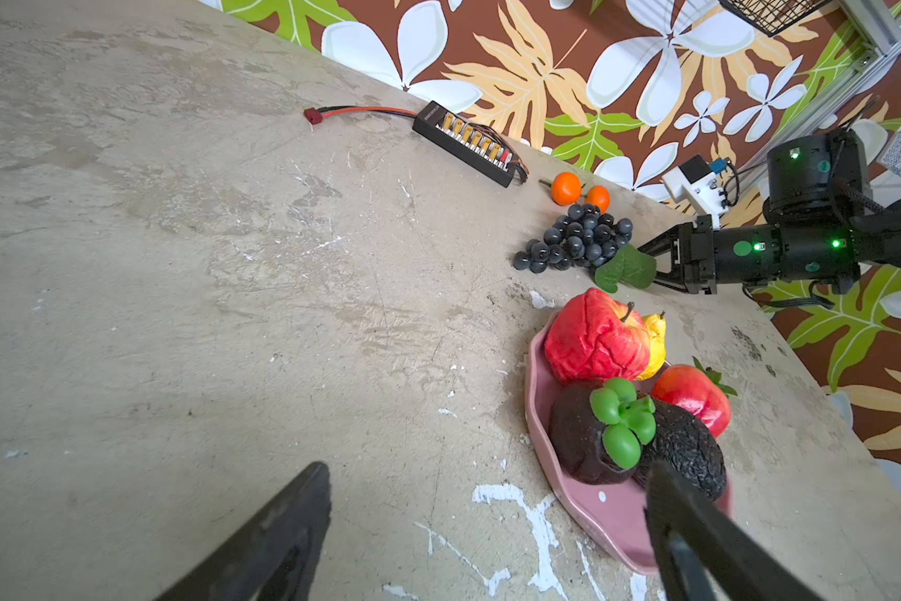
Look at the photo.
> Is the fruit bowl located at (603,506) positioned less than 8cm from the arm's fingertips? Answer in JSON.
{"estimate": false}
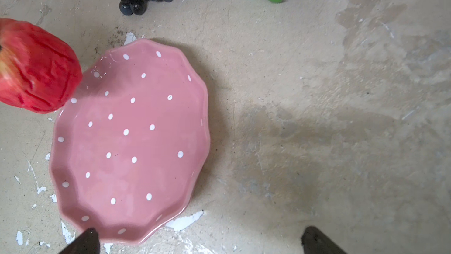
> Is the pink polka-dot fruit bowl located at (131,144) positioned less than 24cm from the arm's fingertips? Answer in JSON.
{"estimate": true}
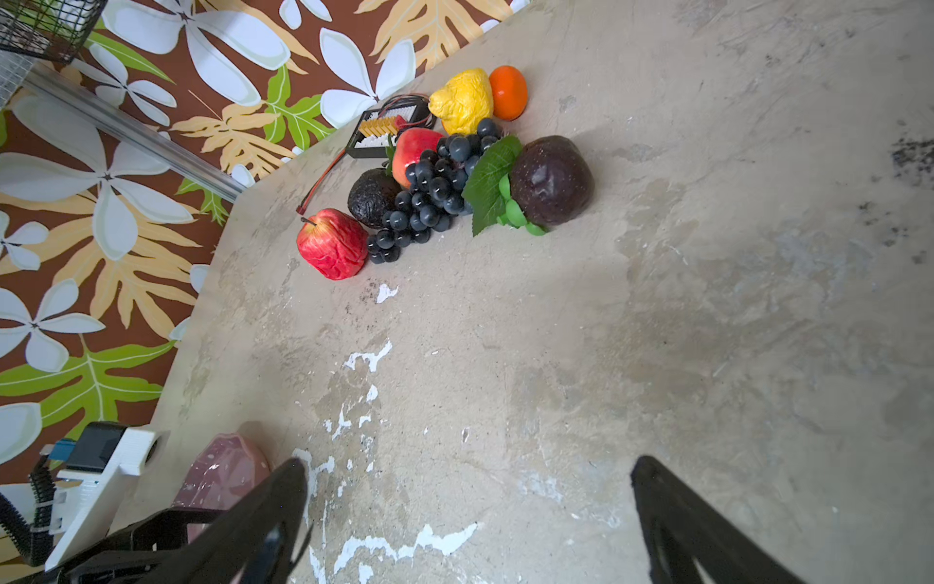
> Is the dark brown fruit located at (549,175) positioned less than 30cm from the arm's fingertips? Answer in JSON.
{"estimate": true}
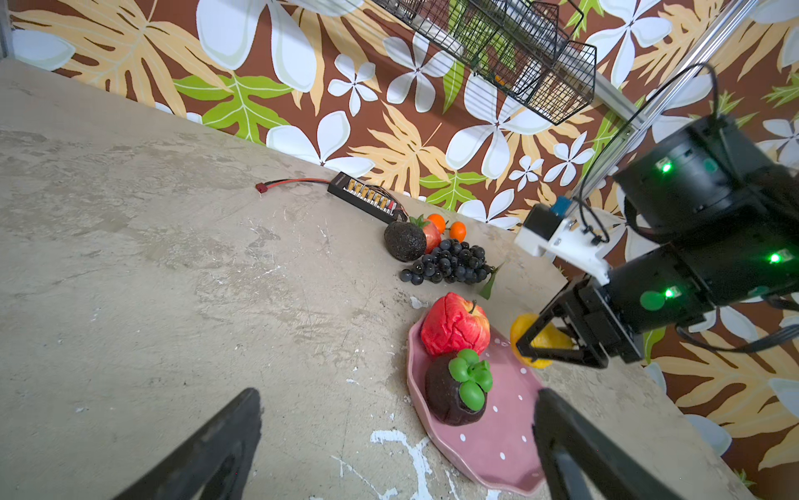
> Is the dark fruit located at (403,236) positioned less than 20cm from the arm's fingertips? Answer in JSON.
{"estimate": false}
